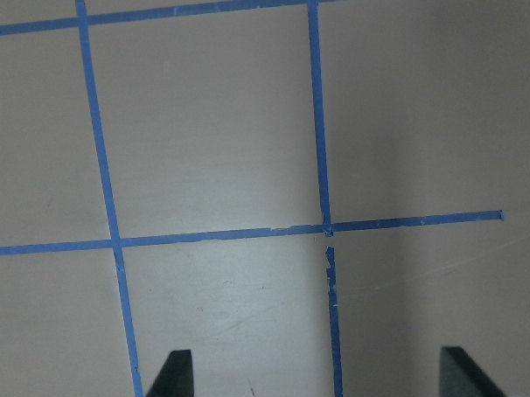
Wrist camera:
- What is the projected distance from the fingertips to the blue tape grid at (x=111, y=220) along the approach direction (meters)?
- 0.297 m
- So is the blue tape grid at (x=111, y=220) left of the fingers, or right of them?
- left
